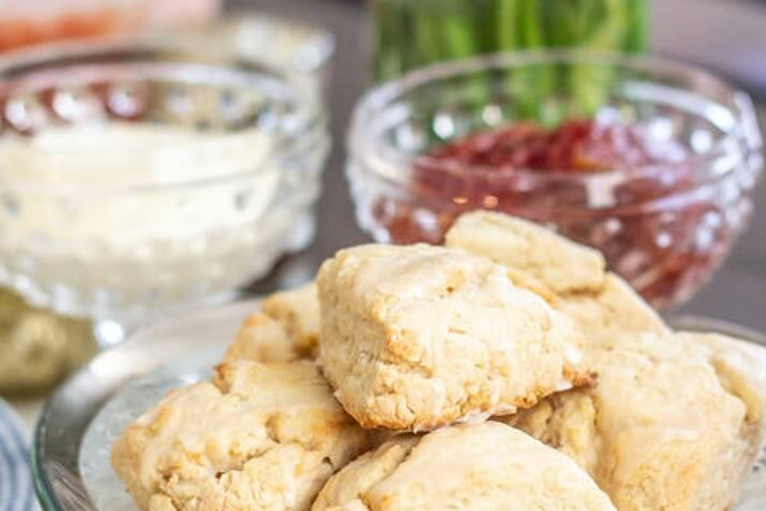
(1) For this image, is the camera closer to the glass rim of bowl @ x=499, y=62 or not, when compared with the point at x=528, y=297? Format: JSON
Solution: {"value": false}
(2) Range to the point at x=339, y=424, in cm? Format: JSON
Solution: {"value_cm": 63.6}
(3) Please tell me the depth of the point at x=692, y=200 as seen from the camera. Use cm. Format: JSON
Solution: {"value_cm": 84.2}
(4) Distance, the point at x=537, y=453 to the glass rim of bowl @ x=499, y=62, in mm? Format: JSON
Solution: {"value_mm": 383}
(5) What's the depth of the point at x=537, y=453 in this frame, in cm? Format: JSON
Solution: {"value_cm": 60.5}
